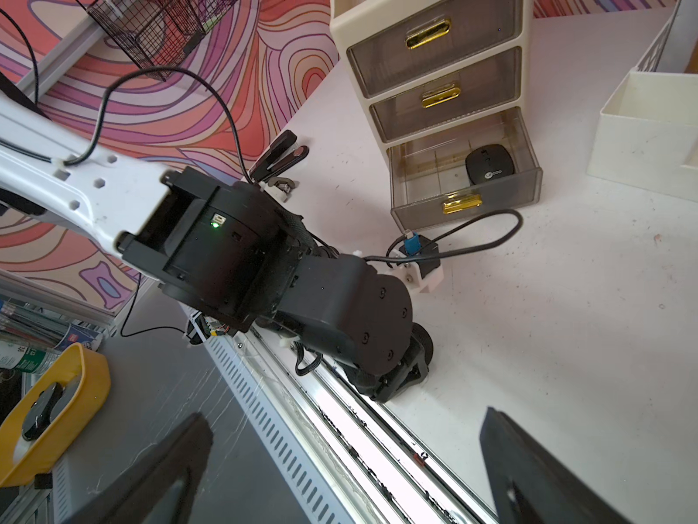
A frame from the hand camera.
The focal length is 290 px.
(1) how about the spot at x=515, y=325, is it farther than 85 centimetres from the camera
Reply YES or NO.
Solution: NO
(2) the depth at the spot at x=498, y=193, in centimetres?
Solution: 39.0 centimetres
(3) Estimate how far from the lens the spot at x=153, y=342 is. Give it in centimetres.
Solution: 62.4 centimetres
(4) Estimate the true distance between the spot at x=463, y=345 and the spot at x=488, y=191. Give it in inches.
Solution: 7.5 inches
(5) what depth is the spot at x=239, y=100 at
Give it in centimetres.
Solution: 76.1 centimetres
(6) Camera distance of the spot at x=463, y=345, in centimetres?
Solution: 36.5 centimetres
